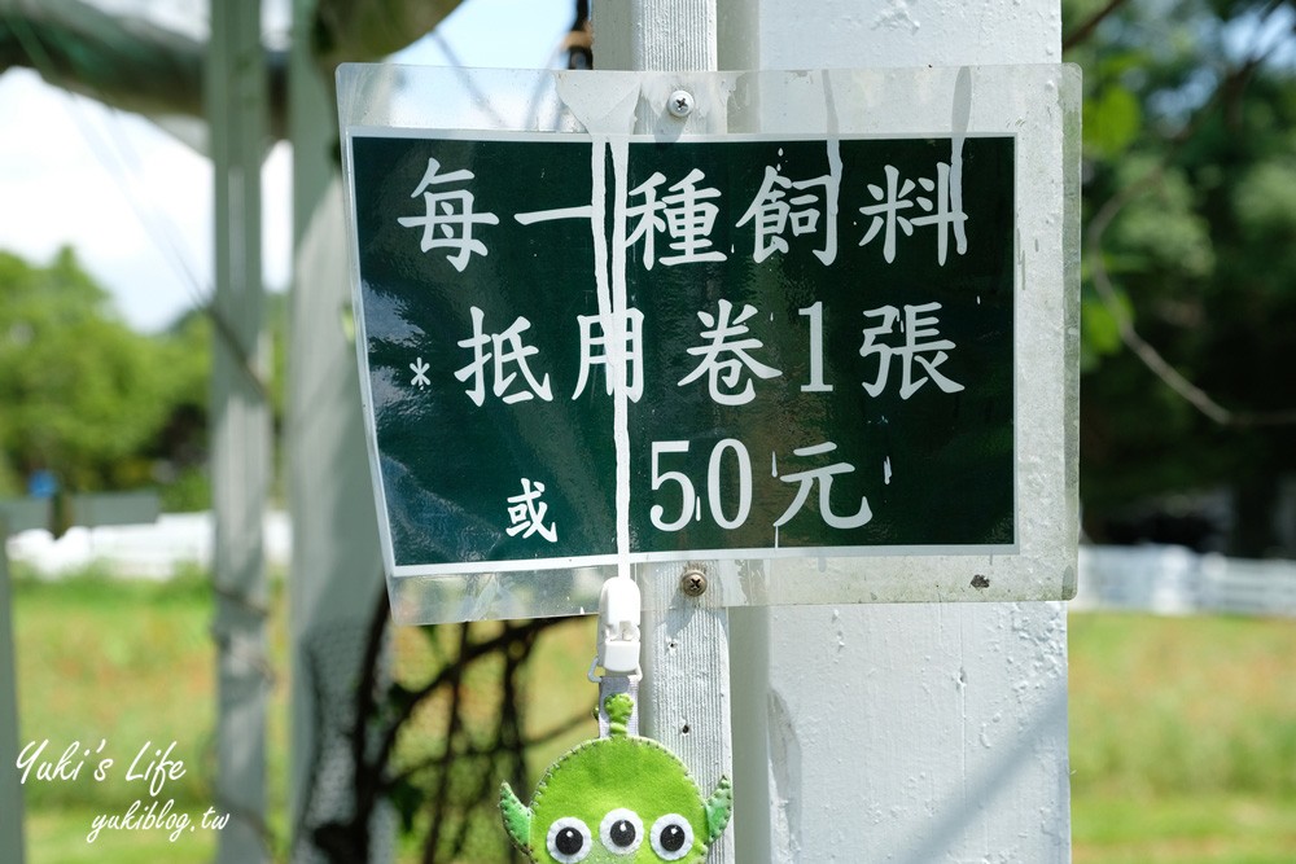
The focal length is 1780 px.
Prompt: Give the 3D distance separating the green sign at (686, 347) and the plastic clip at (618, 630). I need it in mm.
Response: It comes to 121 mm.

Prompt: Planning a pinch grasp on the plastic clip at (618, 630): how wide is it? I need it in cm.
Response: Approximately 1.6 cm.

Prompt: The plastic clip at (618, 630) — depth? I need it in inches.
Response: 28.1 in from the camera.

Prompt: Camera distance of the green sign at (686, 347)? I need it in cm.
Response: Roughly 73.9 cm from the viewpoint.

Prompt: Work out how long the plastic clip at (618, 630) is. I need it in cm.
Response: About 3.8 cm.

